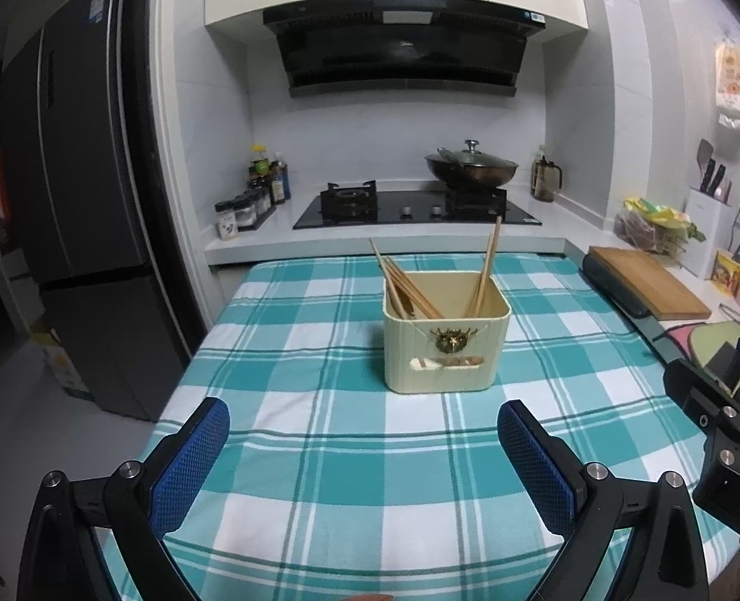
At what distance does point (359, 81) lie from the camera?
1040mm

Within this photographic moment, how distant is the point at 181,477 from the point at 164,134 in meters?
0.829

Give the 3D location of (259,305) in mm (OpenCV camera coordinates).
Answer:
(-236, 10, 655)

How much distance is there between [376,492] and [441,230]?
2.247 feet

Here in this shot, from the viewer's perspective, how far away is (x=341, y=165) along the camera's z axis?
125.7 centimetres

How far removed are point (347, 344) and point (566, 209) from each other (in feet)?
3.475

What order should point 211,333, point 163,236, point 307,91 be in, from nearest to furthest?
point 211,333, point 163,236, point 307,91

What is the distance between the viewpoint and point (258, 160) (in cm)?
113.3

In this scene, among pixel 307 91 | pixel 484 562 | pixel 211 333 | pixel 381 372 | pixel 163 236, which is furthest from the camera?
pixel 307 91

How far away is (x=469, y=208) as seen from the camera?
3.257 ft

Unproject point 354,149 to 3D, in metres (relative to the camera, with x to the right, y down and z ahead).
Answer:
(-0.062, -0.625, 1.221)

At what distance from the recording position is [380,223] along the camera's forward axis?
0.885m

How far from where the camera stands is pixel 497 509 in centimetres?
27.1

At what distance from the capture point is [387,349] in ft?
1.336

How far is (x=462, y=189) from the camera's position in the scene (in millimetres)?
994

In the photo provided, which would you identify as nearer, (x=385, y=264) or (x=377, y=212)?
(x=385, y=264)

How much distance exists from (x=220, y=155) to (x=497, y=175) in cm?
89.4

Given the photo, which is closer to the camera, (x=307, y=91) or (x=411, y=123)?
(x=307, y=91)

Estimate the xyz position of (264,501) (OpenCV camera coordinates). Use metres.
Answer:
(-0.117, 0.224, 0.292)

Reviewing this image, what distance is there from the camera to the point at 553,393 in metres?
0.404

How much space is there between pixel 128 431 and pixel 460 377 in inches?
62.26

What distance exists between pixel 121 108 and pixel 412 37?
36.86 inches

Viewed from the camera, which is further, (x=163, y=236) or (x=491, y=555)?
(x=163, y=236)
